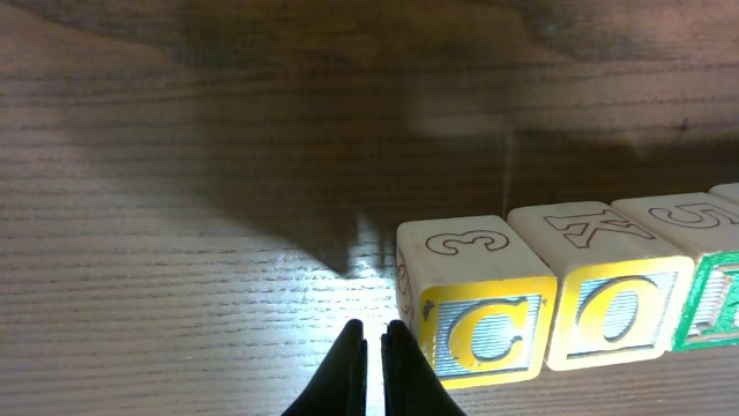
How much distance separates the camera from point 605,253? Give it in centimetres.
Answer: Maybe 8.1 cm.
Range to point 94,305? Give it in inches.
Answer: I'd estimate 4.1 in.
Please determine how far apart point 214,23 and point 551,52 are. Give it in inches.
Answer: Around 3.0 in, point to point.
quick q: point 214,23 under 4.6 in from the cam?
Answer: Yes.
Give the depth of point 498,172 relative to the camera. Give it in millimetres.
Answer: Somewhere near 100 mm.
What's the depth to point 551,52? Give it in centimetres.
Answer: Estimated at 8.9 cm.
